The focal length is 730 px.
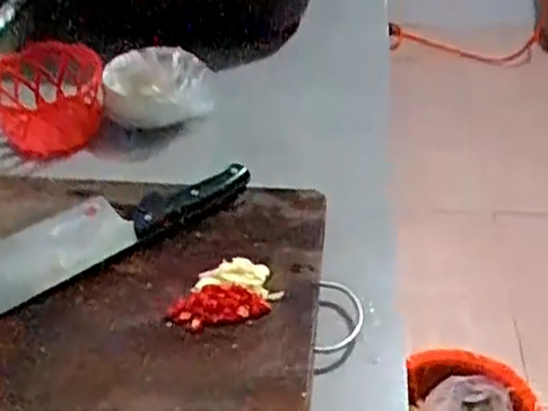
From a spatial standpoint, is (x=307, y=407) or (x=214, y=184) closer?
(x=307, y=407)

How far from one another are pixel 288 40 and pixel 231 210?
0.999 feet

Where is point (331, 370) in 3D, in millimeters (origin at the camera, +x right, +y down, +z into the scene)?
(45, 129, 568)

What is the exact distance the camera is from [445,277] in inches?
51.06

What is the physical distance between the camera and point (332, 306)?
0.618m

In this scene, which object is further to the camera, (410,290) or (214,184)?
(410,290)

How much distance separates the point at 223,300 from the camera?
59.2 centimetres

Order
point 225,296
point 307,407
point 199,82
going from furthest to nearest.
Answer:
point 199,82, point 225,296, point 307,407

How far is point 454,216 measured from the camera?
50.48 inches

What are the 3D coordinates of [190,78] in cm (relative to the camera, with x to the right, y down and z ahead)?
(-8.9, -13.6, 78.4)

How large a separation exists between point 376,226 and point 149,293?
0.611 meters

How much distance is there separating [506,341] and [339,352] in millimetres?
826

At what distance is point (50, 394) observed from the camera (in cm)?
54.5

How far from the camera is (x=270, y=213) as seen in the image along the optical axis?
665mm

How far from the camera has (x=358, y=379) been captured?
0.570 meters

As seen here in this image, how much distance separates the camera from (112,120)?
32.02 inches

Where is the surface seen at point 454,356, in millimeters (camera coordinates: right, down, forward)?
(284, 237, 1132)

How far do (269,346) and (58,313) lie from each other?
0.599 ft

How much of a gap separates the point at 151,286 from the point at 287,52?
0.397 meters

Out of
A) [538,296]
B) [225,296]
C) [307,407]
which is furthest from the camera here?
[538,296]

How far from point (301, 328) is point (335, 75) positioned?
389 millimetres

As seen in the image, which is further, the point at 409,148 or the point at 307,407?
the point at 409,148

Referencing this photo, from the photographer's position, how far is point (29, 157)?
773 mm
